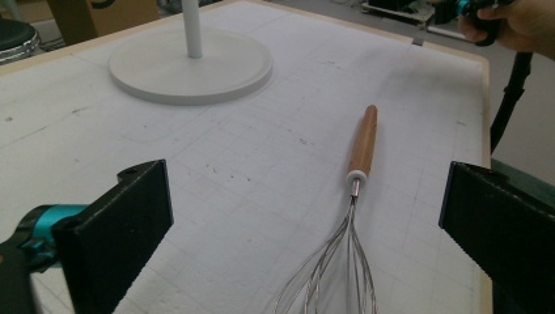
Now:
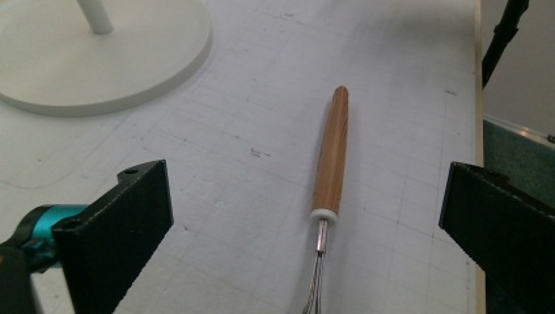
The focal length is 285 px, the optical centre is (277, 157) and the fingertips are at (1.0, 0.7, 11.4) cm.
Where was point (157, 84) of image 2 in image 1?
[232, 90]
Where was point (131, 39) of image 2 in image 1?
[214, 63]
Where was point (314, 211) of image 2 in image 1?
[350, 172]
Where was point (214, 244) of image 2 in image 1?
[269, 191]
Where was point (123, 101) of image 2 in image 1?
[207, 98]
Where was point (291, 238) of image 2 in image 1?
[329, 196]
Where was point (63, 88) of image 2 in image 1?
[166, 85]
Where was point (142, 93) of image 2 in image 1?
[221, 94]
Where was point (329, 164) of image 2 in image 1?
[362, 146]
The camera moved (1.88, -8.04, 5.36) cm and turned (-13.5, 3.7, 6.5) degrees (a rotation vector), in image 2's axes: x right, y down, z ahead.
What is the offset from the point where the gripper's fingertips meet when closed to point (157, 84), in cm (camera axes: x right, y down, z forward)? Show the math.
Match in image 1: (232, 90)
Lens distortion: small
Without the rotation = (232, 90) rotated by (13.5, -3.7, -6.5) degrees = (196, 20)
Shift in y = 20 − 84 = -64 px
Pixels from centre = 20 − 157 = -137 px
Depth = (focal length × move down − pixels from centre × move ahead) ÷ shift = (285 × (-8.04) − (-137) × 5.36) ÷ (-64) = (-2291.4 − (-734.32)) ÷ (-64) = -1557.08 ÷ (-64) = 24.3 cm
Right of the camera = (x − centre x) × depth ÷ focal length = (157 − 277) × 24.3 ÷ 285 = -10.2 cm
Down from the camera = (y − centre y) × depth ÷ focal length = (84 − 157) × 24.3 ÷ 285 = -6.2 cm
From the fingertips = (right, down, depth) − fingertips = (-10.2, -6.2, 24.3) − (1.0, 0.7, 11.4) = (-11.2, -6.9, 12.9) cm
Is that point where the fingertips would close? no
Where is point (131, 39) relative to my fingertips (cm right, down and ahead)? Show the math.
Match in image 1: (214, 63)
Lens distortion: small
Without the rotation = (214, 63) rotated by (13.5, -3.7, -6.5) degrees = (170, -12)
Shift in y = -12 − 39 = -51 px
Pixels from centre = -12 − 157 = -169 px
Depth = (focal length × move down − pixels from centre × move ahead) ÷ shift = (285 × (-8.04) − (-169) × 5.36) ÷ (-51) = (-2291.4 − (-905.84)) ÷ (-51) = -1385.56 ÷ (-51) = 27.2 cm
Right of the camera = (x − centre x) × depth ÷ focal length = (131 − 277) × 27.2 ÷ 285 = -13.9 cm
Down from the camera = (y − centre y) × depth ÷ focal length = (39 − 157) × 27.2 ÷ 285 = -11.3 cm
From the fingertips = (right, down, depth) − fingertips = (-13.9, -11.3, 27.2) − (1.0, 0.7, 11.4) = (-14.9, -12.0, 15.8) cm
Is that point where the fingertips would close? no
